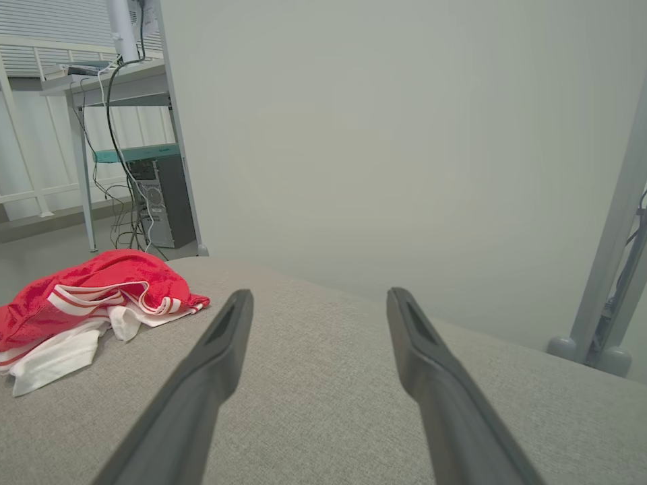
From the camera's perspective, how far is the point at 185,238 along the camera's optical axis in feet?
6.093

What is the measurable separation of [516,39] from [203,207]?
836mm

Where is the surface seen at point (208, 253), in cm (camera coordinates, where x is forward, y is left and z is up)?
(104.2, 36.1, -3.7)

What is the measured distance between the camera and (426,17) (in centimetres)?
52.1

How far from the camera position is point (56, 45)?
1.906 metres

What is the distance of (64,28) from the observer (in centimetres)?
193.4

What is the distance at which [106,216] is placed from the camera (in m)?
2.414

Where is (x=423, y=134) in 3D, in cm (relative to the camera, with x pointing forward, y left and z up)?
(57.9, -17.1, 18.5)

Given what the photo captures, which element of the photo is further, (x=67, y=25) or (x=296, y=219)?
(x=67, y=25)

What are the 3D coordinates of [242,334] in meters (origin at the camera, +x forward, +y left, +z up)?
(0.090, 0.022, -0.025)

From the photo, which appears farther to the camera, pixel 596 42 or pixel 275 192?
pixel 275 192

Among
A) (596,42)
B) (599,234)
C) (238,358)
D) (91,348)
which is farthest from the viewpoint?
(599,234)

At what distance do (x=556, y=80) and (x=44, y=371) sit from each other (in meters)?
0.683

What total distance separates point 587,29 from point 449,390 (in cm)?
56.1

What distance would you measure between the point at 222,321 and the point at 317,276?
727 millimetres

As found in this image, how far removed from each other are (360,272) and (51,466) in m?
0.595

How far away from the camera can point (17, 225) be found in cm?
194.7

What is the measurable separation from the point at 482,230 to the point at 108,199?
267.1 cm

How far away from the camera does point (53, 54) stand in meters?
1.910

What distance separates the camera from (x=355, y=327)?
0.370 m

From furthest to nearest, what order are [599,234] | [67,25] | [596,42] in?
[67,25]
[599,234]
[596,42]

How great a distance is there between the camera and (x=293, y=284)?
19.24 inches

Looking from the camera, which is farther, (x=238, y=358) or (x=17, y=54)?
(x=17, y=54)
